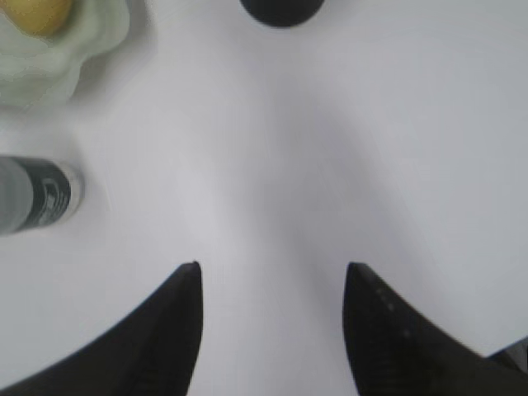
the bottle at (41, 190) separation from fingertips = 219 millimetres.
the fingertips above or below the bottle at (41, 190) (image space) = Below.
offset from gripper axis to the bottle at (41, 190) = Left: 153 millimetres, down: 30 millimetres.
